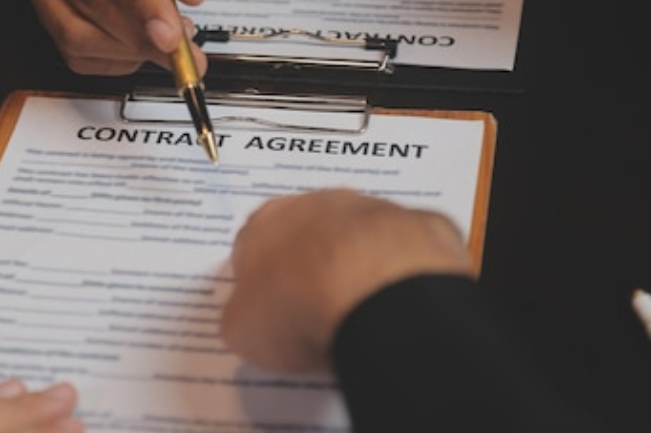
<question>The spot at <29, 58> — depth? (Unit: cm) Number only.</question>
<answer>91.6</answer>
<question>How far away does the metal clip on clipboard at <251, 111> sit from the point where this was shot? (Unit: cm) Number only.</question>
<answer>85.5</answer>
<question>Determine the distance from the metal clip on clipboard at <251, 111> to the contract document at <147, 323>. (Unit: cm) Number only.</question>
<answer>13.5</answer>
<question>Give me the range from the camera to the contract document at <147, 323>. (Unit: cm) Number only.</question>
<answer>75.7</answer>
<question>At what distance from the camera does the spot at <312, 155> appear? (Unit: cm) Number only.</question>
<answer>82.7</answer>
